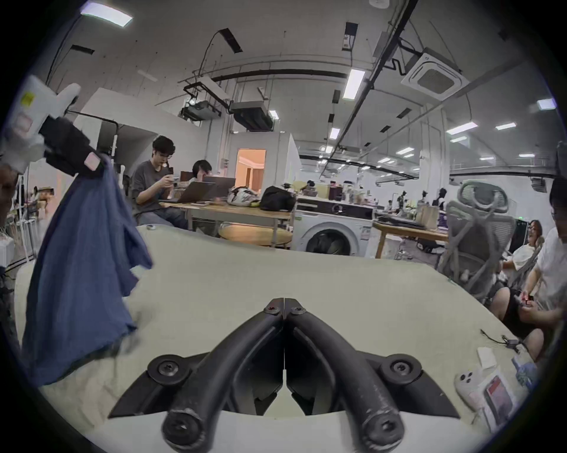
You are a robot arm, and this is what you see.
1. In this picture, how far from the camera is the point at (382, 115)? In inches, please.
221.6in
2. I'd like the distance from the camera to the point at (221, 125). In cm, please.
511.6cm
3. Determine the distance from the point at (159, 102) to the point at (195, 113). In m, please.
1.605m
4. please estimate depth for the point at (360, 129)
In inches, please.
272.4in
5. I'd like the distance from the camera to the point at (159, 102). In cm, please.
369.0cm
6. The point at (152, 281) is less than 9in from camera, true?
no
